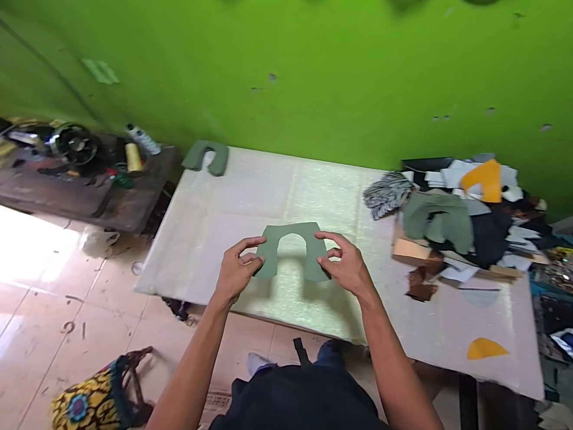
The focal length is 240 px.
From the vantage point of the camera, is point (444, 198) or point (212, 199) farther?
point (212, 199)

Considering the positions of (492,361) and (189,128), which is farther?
(189,128)

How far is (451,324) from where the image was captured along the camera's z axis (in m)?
0.696

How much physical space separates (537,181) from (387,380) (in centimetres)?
96.8

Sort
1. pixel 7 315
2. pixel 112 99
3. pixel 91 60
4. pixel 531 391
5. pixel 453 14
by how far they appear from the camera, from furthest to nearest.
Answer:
pixel 7 315
pixel 112 99
pixel 91 60
pixel 531 391
pixel 453 14

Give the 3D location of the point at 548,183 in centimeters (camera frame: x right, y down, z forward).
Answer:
(94.0, -11.4, 86.5)

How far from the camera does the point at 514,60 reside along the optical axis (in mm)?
502

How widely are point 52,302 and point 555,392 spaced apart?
236.3cm

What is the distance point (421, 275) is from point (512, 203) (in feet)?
1.013

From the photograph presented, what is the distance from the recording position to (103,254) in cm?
161.1

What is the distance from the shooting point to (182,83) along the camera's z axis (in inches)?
30.18

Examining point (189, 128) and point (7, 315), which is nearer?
point (189, 128)

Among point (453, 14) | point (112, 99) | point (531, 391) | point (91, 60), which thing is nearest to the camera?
point (453, 14)

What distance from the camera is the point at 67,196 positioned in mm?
914

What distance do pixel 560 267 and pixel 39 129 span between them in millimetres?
1823

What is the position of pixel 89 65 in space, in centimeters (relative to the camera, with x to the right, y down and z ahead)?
(-63.4, -48.1, 77.8)

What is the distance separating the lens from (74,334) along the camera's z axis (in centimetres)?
142.2

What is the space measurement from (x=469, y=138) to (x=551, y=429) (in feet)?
2.780

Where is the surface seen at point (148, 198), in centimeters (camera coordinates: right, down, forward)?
(-53.1, -6.3, 93.1)

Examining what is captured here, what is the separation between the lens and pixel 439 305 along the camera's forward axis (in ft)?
2.373

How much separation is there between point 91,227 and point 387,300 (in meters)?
1.798

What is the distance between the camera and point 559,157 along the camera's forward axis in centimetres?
76.7

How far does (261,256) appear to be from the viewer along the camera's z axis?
50.8cm
